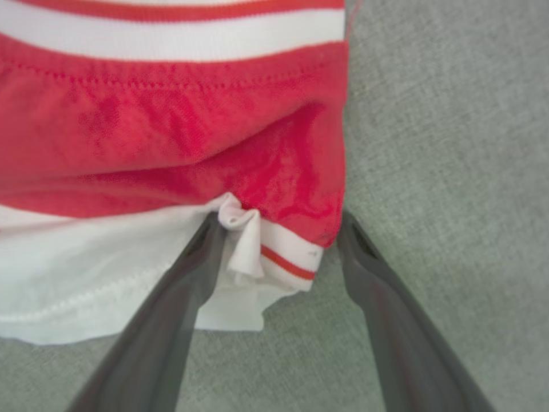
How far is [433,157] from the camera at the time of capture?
0.084 meters

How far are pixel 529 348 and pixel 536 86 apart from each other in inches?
4.10

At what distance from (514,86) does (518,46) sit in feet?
0.036

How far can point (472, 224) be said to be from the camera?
8.7 centimetres

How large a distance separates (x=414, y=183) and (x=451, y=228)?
0.019 meters

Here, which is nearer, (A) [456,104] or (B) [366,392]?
(A) [456,104]

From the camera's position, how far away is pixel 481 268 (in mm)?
93

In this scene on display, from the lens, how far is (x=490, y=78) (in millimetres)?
77

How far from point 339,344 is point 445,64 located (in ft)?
0.317

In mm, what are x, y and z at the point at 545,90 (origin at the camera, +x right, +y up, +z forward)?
(81, 35, 79)

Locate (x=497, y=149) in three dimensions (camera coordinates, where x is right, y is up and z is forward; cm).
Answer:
(6.7, 1.7, 8.2)

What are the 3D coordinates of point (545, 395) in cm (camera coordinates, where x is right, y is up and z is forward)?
(12.9, -9.0, 12.3)

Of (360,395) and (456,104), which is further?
(360,395)

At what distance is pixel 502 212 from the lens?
0.088m

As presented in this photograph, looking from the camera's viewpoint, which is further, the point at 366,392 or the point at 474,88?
the point at 366,392

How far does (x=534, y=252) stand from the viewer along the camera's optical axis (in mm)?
95

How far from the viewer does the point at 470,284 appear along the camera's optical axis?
0.094m

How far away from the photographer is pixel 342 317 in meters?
0.097

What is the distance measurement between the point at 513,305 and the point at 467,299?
0.023m

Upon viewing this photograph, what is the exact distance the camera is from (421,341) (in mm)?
61
